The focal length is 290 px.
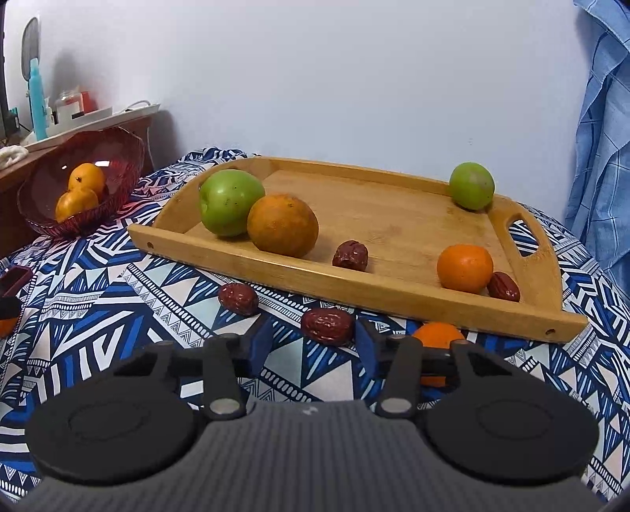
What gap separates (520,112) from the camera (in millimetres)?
403

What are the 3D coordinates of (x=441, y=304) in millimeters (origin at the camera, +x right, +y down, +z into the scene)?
(78, 32, 163)

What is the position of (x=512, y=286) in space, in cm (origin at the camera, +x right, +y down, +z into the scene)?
(13.8, 2.4, 16.8)

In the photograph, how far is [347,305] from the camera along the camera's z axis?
0.192 meters

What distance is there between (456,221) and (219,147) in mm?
546

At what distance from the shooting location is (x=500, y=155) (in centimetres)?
46.1

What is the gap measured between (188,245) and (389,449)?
0.662ft

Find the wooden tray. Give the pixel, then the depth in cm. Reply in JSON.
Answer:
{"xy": [394, 292], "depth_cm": 16.9}

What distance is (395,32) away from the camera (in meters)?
0.406

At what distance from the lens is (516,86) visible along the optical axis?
38.1cm

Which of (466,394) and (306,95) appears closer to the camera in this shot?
(466,394)

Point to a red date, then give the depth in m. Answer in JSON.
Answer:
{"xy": [328, 326], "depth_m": 0.156}

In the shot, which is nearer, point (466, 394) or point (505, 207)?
point (466, 394)

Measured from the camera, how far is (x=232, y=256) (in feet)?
0.649

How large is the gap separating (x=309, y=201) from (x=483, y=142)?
1.270ft

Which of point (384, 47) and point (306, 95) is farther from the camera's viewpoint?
point (306, 95)

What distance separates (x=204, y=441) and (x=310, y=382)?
10.7 centimetres

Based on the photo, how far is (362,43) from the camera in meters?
0.436

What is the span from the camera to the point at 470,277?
6.69 inches
